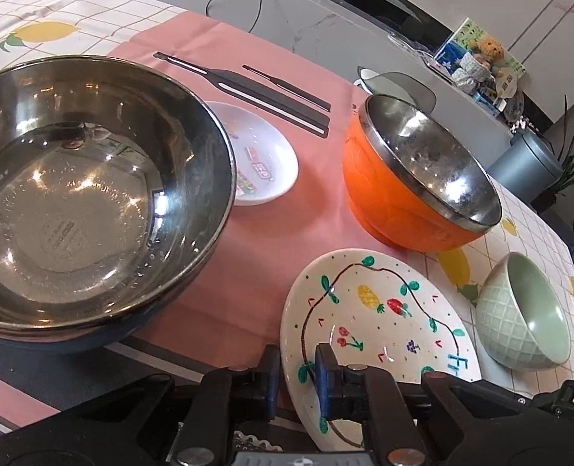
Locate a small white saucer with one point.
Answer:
(261,162)

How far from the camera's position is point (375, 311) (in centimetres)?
19.8

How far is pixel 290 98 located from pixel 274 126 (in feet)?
0.284

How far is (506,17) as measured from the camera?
117.4 cm

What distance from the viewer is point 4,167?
111 millimetres

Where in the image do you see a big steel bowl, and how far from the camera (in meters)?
(59,205), 0.120 meters

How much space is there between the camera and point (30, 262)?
0.105 m

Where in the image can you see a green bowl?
(527, 316)

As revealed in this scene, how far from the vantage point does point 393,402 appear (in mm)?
77

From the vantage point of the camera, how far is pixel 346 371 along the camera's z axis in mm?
106

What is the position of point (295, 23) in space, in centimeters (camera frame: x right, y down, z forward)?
(2.4, -81.4, 122.5)

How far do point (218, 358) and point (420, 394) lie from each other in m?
0.095

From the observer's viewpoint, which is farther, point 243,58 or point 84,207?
point 243,58

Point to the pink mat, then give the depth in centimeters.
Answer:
[281, 235], 21.6 centimeters

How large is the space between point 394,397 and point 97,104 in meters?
0.155

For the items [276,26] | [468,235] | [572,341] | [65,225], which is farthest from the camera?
[276,26]

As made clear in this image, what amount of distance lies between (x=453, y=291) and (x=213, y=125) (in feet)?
0.731

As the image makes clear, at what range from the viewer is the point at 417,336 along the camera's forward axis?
19.9 cm

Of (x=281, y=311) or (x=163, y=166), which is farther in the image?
(x=281, y=311)

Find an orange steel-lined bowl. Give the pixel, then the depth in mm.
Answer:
(416, 186), 189 mm

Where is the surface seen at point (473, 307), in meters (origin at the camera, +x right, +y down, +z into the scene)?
(0.153, 0.059, 0.263)

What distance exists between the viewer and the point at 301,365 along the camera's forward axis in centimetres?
15.6
